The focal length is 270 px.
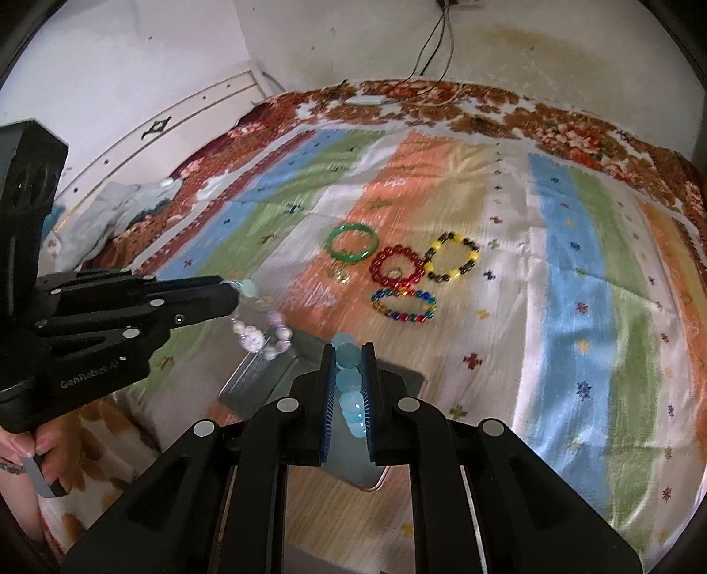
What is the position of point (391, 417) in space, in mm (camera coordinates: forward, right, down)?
(76, 12, 39)

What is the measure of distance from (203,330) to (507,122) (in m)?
0.90

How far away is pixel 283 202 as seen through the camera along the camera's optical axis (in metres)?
0.48

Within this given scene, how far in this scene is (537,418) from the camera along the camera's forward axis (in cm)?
19.2

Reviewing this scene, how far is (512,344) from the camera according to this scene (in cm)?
24.6

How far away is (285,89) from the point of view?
1.02m

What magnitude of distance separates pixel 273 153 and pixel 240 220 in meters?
0.31

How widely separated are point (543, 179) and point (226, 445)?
24.82 inches

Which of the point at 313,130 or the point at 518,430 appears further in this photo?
the point at 313,130

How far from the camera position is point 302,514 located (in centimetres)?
16.9

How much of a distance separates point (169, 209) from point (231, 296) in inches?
24.83

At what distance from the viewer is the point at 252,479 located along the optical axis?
4.9cm

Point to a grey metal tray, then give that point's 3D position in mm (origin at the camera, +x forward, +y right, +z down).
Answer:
(248, 384), at (212, -90, 82)

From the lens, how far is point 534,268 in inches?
11.74

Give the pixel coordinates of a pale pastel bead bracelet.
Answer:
[261,335]

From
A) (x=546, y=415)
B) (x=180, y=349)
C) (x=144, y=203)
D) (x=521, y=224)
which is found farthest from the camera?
(x=144, y=203)

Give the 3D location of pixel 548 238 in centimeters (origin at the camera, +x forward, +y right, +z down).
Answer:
(32.2, 28.9, -7.5)

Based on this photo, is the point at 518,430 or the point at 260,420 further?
the point at 518,430

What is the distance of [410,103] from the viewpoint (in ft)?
2.41
